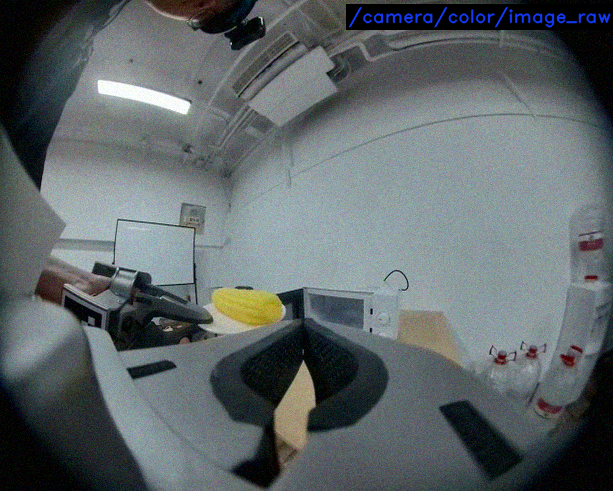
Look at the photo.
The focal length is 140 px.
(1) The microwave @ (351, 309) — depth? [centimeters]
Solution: That's 67.0 cm.
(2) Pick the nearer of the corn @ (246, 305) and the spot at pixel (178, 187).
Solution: The corn @ (246, 305) is closest.
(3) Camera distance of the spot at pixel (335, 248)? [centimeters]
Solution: 114.2 cm.
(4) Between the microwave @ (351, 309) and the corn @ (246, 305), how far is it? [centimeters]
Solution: ~60.7 cm
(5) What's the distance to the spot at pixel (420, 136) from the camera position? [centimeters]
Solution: Around 75.2 cm.
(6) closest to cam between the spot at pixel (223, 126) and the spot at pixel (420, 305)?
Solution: I'd say the spot at pixel (420, 305).
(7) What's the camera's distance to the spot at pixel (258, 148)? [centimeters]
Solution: Close to 200.8 cm.
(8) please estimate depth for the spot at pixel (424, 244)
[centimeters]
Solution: It's 75.7 cm away.
